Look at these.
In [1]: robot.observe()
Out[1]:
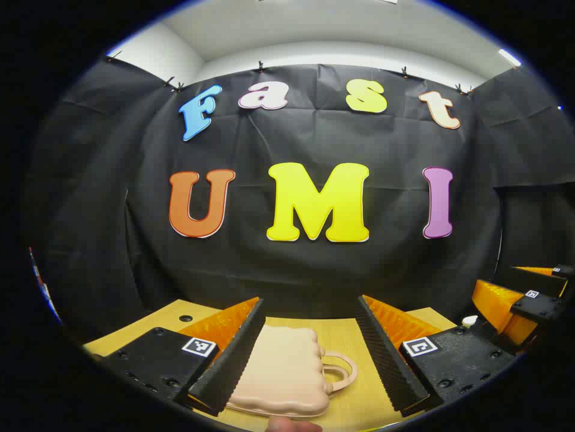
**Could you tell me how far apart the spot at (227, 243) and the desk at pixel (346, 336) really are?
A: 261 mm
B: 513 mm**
B

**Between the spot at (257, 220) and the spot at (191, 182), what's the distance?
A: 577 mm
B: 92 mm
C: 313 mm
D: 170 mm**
C

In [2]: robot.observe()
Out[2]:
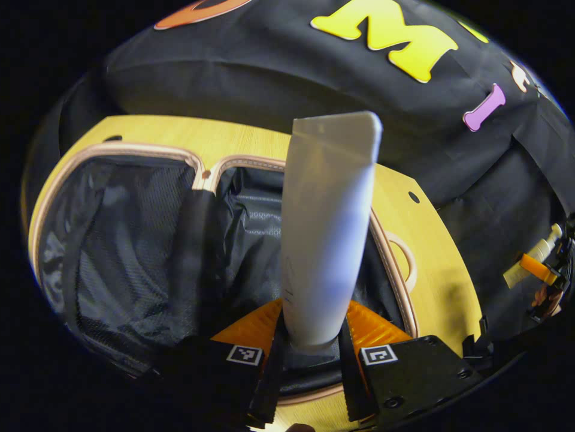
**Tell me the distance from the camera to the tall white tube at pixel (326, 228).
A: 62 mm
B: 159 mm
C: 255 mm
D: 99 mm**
A

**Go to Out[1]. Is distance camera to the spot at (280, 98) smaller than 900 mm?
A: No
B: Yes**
B

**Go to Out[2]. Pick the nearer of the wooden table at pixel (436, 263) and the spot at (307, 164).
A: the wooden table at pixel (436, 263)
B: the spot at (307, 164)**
B

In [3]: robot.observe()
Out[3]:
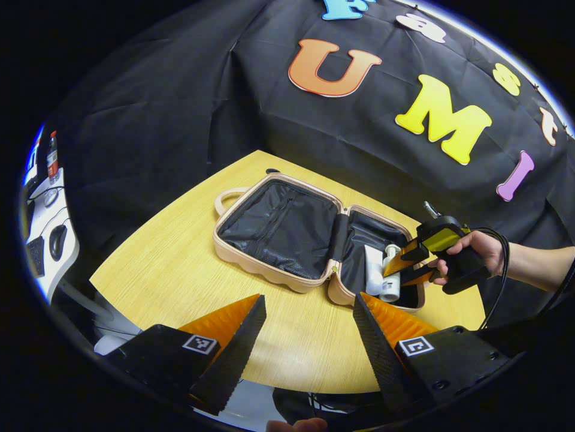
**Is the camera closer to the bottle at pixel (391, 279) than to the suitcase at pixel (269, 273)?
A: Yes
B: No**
B

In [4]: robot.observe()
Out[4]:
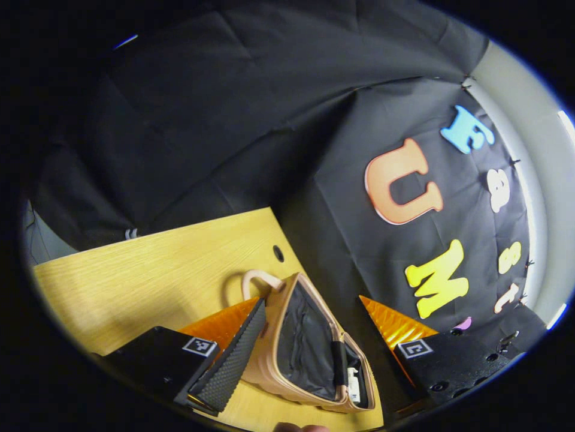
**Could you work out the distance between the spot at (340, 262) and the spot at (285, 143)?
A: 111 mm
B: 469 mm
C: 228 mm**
B

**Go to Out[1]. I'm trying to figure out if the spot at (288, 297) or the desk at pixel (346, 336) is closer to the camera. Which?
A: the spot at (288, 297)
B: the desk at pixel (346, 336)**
B

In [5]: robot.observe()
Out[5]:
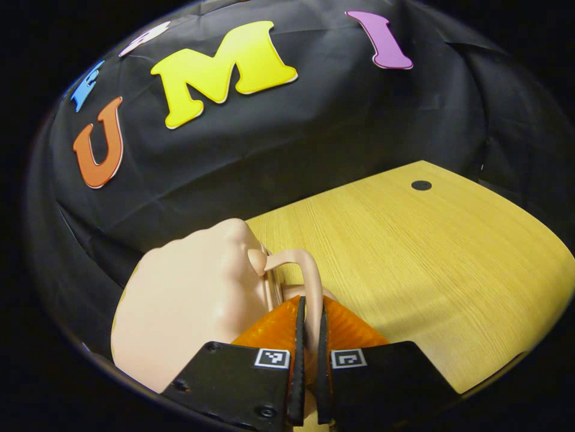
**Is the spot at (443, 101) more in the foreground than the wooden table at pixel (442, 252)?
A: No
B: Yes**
A

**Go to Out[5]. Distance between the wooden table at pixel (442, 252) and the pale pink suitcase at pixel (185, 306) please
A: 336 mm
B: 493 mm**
A

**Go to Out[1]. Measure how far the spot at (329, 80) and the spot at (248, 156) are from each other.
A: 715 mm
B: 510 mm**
B

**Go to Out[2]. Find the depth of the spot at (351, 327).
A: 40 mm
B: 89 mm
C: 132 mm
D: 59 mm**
B

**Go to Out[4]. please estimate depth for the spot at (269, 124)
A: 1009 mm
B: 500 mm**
B

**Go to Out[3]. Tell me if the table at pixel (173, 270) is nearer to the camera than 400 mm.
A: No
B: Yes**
B

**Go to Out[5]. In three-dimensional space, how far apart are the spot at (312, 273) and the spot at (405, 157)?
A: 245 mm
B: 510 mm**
B

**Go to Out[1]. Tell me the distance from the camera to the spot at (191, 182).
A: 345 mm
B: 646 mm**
B

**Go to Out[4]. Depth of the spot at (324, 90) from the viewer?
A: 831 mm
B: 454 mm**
B

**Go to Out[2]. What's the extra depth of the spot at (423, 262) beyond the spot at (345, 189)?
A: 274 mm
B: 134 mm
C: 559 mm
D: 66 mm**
A

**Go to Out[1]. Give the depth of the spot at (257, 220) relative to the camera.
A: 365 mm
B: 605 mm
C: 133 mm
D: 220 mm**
B

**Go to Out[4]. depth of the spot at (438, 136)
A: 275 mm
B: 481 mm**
B

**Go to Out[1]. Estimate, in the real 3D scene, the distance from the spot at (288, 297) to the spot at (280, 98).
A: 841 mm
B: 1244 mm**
A

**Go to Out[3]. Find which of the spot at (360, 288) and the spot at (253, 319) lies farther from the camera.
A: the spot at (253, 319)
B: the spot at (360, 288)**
B

